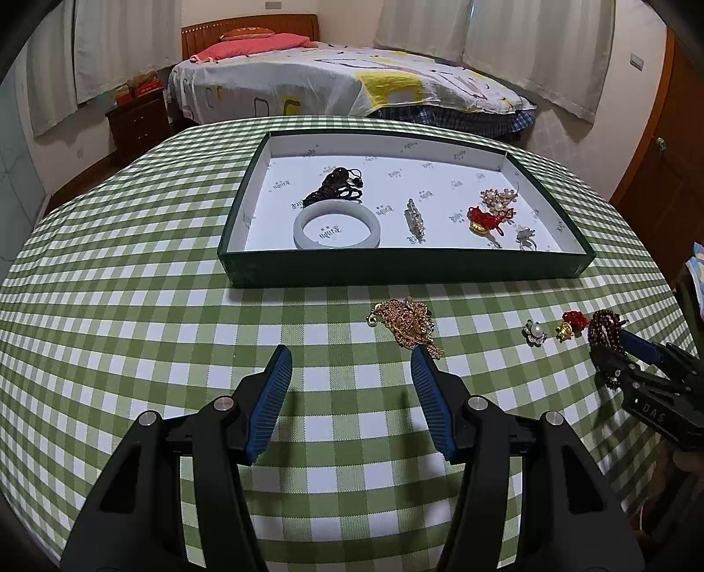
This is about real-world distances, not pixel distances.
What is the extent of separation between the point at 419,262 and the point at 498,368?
89 mm

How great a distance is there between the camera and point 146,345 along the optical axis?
0.469 feet

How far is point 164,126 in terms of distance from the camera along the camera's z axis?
1383 millimetres

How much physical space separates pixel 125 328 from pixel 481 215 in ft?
1.050

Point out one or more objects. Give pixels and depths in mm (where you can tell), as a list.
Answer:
- gold chain (408, 322)
- pale bangle (337, 223)
- shallow dark green tray (396, 265): 174 mm
- dark bead bracelet (337, 188)
- bed (335, 82): 477 mm
- slim silver brooch (415, 219): 229 mm

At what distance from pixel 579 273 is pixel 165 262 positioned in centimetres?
39.3

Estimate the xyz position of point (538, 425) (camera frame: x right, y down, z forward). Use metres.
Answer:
(0.059, 0.045, 0.062)

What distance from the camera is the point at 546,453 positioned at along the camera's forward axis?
4.9 cm

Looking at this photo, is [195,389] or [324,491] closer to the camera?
[324,491]

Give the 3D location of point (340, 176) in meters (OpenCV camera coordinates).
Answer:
(-0.011, -0.107, 0.256)

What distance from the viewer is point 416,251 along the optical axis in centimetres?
16.4

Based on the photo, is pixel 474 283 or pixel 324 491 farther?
pixel 474 283

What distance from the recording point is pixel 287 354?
0.116m

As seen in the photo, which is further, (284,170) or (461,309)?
(284,170)

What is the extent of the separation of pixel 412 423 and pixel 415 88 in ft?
2.309

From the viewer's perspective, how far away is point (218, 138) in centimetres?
39.4

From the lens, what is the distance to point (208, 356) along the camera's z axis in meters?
0.146

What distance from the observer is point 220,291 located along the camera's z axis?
6.95 inches
